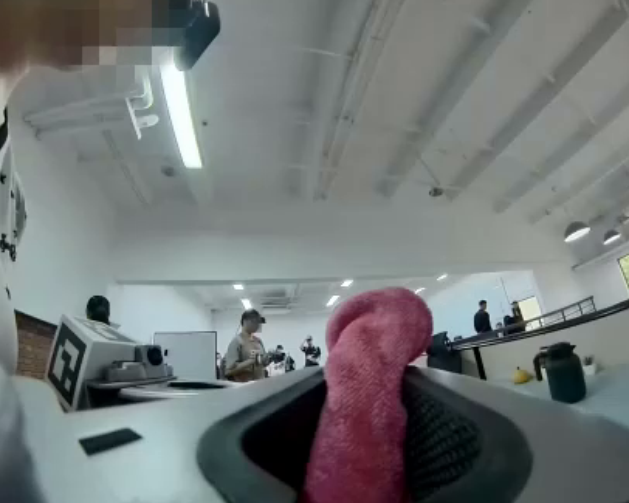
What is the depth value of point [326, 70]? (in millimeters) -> 1869 millimeters
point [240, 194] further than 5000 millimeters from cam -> no
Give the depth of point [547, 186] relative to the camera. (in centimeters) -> 312.3 centimeters
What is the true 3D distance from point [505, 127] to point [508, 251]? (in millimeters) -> 2510 millimeters
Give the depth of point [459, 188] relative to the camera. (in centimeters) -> 344.6 centimeters
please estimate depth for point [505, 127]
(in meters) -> 2.434 meters
